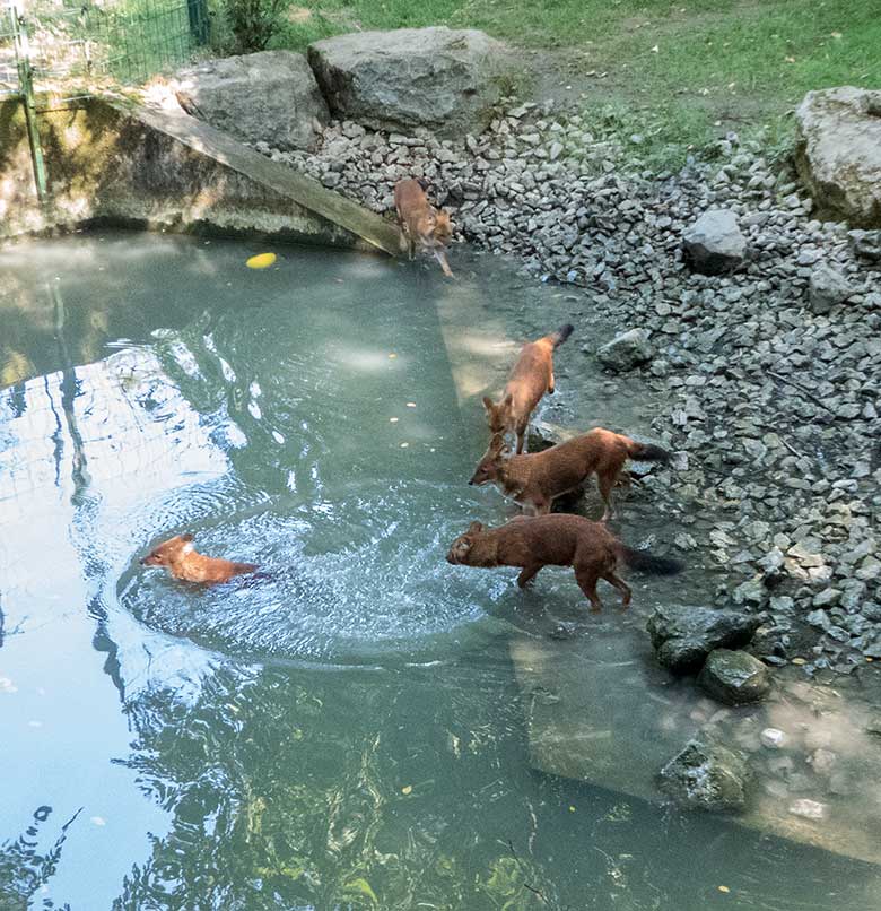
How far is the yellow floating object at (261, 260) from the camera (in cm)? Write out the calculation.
Edges: (245, 264), (276, 258)
Physical size ≈ 33.0 cm
Apparent size = sqrt((276 - 245)^2 + (264 - 258)^2) = 32 px
Focal length ≈ 1150 px
Depth = focal length * physical size / apparent size = 1150 * 33.0 / 32 = 1185.9 cm
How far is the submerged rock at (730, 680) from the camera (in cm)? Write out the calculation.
Edges: (696, 680), (772, 680)
Physical size ≈ 39.4 cm
Apparent size = 772 - 696 = 76 px
Depth = focal length * physical size / apparent size = 1150 * 39.4 / 76 = 596.2 cm
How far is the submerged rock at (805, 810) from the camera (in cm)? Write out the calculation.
Edges: (789, 806), (825, 816)
Physical size ≈ 17.2 cm
Apparent size = sqrt((825 - 789)^2 + (816 - 806)^2) = 37 px
Depth = focal length * physical size / apparent size = 1150 * 17.2 / 37 = 534.6 cm
